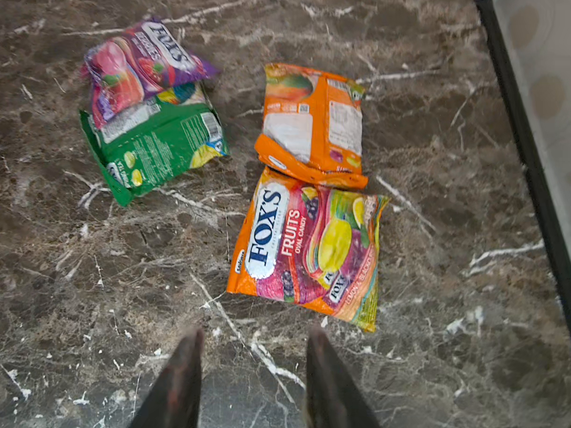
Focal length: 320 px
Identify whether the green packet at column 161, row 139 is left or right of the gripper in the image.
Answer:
For the green packet at column 161, row 139, it's left.
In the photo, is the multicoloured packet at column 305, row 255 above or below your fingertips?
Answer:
In the photo, the multicoloured packet at column 305, row 255 is above the fingertips.
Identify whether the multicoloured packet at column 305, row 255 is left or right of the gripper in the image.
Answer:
For the multicoloured packet at column 305, row 255, it's right.
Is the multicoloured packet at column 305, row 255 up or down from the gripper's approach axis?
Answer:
Move down.
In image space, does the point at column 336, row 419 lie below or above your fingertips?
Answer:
The point at column 336, row 419 appears below the fingertips in the 2D image.
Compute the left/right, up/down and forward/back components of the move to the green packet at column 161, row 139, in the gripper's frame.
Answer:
The gripper should go 10.0 cm left, 4.4 cm down and 27.1 cm forward.
